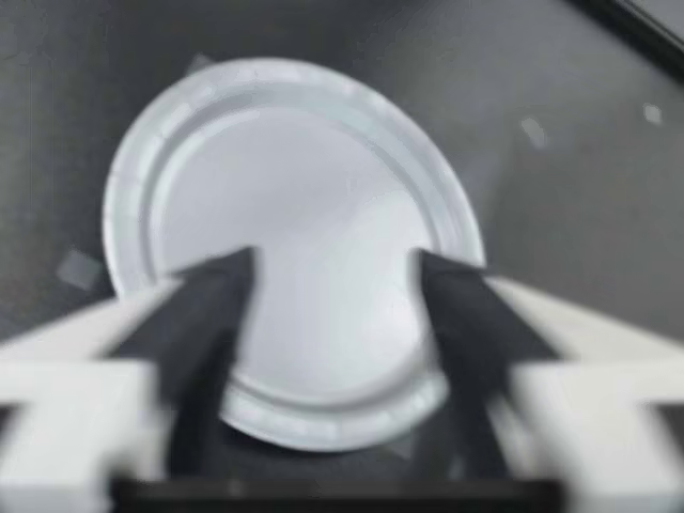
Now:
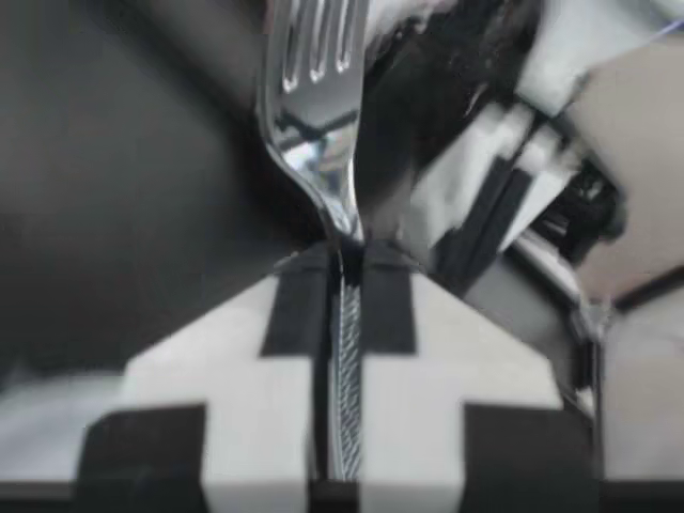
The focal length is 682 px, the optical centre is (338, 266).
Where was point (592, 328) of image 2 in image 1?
out of view
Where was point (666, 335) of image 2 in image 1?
out of view
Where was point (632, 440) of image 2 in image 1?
out of view
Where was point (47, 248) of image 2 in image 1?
out of view
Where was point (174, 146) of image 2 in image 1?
out of view
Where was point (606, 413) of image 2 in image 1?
out of view
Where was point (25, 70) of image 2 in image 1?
out of view
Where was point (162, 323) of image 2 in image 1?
[326, 27]
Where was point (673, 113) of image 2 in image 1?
out of view
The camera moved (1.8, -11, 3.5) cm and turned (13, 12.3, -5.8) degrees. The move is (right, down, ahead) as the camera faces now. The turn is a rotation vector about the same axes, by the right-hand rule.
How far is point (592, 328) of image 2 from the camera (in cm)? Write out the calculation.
Match in image 1: out of view, so can't triangulate
Depth by eye ≈ 87.0 cm
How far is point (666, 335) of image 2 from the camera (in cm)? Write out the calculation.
Match in image 1: out of view, so can't triangulate
Depth by eye ≈ 79.3 cm
